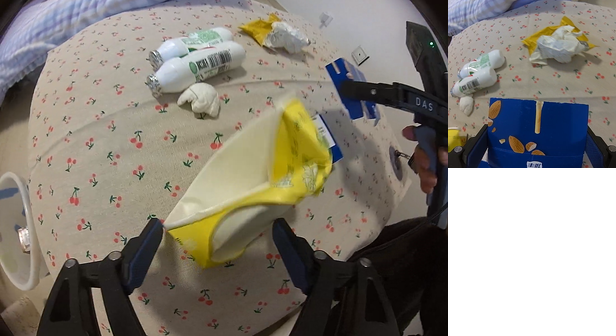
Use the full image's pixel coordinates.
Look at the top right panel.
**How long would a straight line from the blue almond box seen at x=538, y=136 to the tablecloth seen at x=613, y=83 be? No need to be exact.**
A straight line from the blue almond box seen at x=538, y=136 to the tablecloth seen at x=613, y=83 would be 176 mm long.

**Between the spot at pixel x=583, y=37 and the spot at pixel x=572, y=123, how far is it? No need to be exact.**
The distance separating the spot at pixel x=572, y=123 and the spot at pixel x=583, y=37 is roughly 201 mm.

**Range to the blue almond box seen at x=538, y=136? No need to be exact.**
The blue almond box seen at x=538, y=136 lies at roughly 75 mm from the camera.

